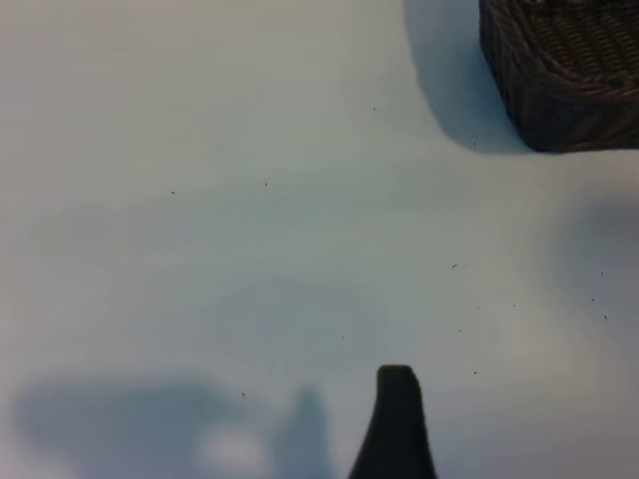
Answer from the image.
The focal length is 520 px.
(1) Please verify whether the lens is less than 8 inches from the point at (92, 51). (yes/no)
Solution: No
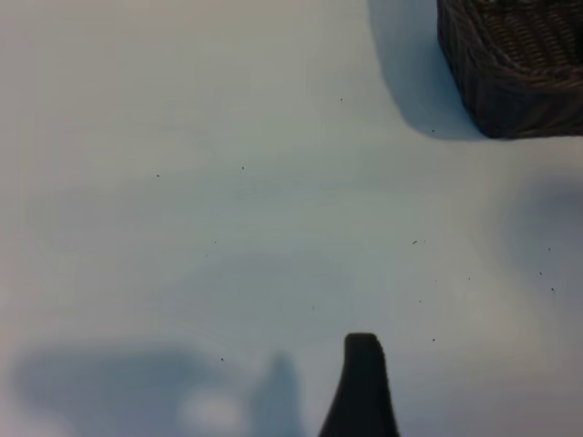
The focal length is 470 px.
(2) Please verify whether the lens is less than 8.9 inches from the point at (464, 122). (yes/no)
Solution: No
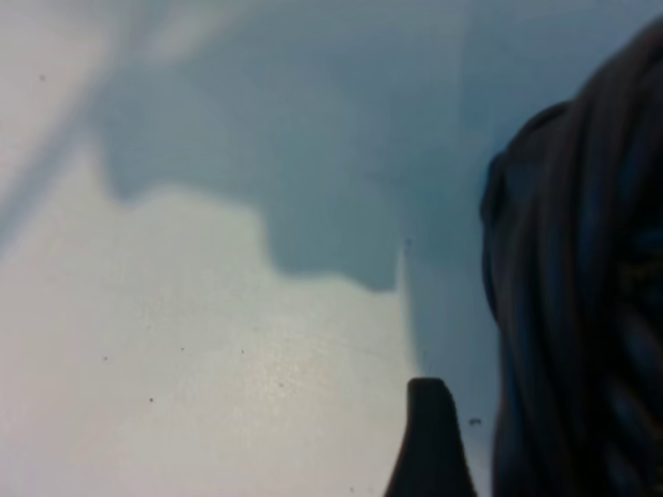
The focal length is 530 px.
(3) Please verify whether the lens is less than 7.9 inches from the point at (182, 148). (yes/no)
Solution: Yes
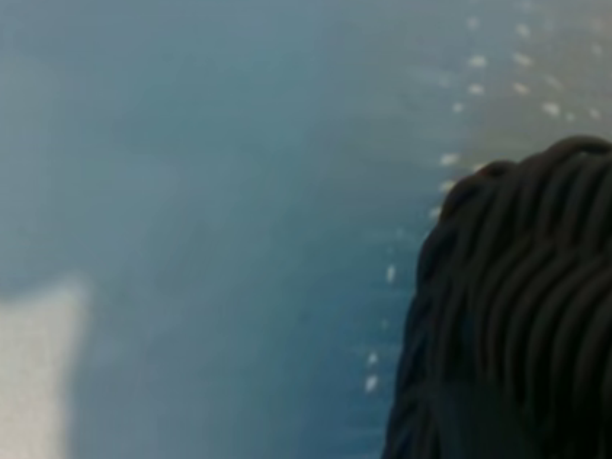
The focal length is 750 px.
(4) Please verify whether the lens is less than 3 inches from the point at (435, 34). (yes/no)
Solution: No
